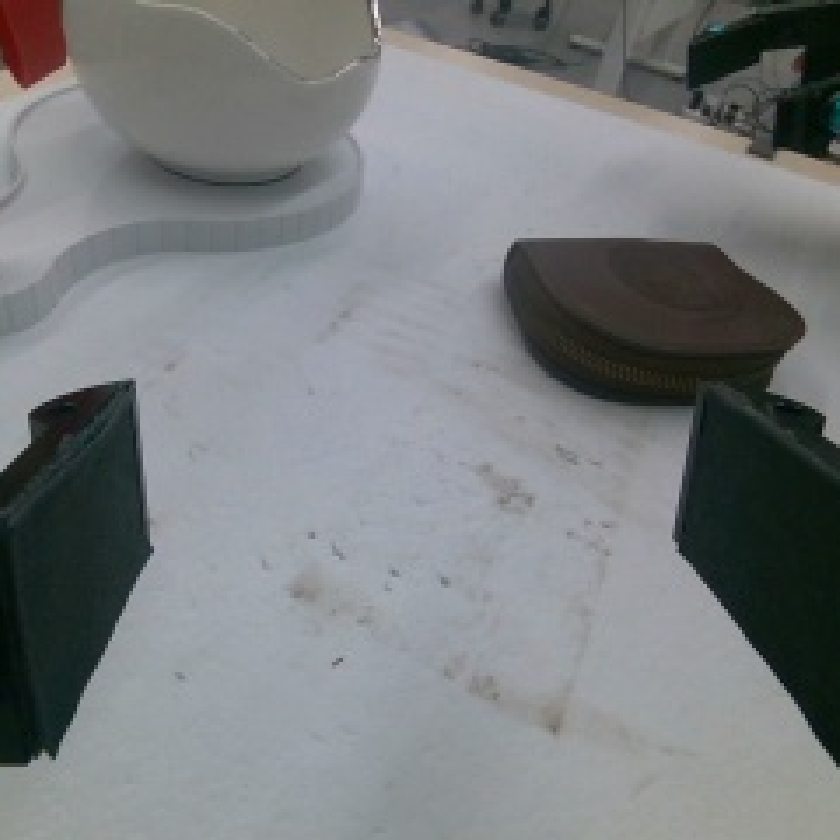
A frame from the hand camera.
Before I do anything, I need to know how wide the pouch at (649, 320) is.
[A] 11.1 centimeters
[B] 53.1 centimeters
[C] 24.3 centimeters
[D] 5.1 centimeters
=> [A]
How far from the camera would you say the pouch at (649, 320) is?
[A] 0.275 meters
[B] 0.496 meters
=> [A]
